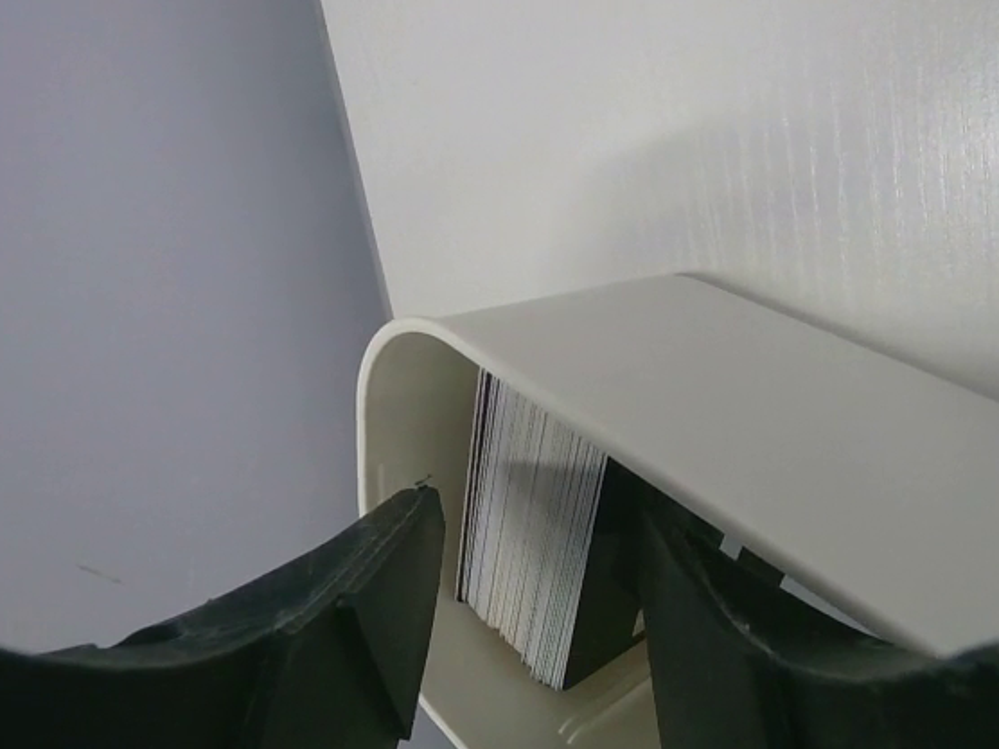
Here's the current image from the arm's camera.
Left/right offset of the white tray at pixel <784, 403> with respect to the end effector (cm)?
right 4.4 cm
